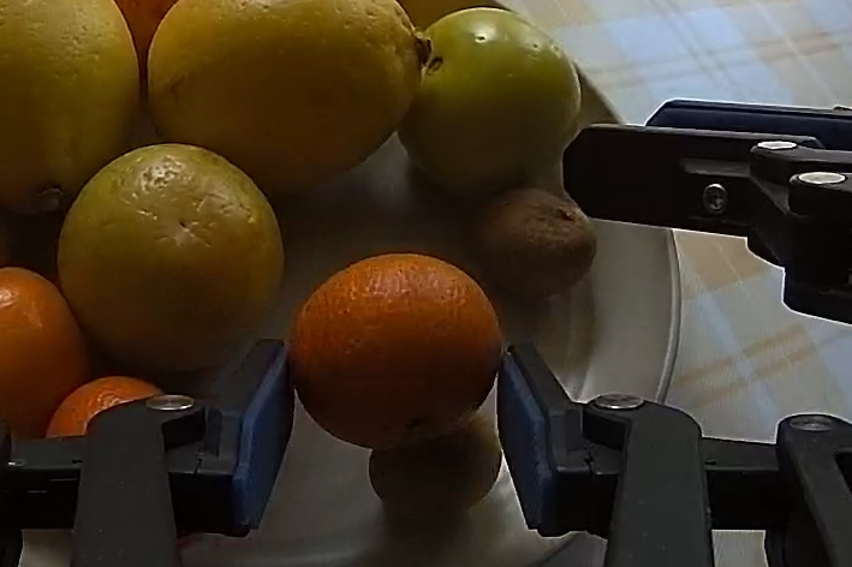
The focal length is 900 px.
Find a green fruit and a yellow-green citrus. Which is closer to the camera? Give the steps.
Green fruit: at (493, 102), depth ≈ 21.3 cm
Yellow-green citrus: at (168, 258), depth ≈ 16.0 cm
Compare the depths: 16.0 < 21.3
Closer: yellow-green citrus
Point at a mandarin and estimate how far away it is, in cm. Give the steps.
Pixel: (397, 348)
Edge pixels: (316, 424), (479, 286)
Apparent span = √((479 − 316)² + (424 − 286)²) = 214 px
Actual span ≈ 3.5 cm
Distance = focal length × actual span ÷ apparent span = 900 × 3.5 ÷ 214 = 14.7 cm
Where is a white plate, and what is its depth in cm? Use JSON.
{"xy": [637, 300], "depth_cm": 20.7}
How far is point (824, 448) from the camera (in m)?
0.085
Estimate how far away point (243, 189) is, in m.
0.173
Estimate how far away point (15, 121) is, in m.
0.176
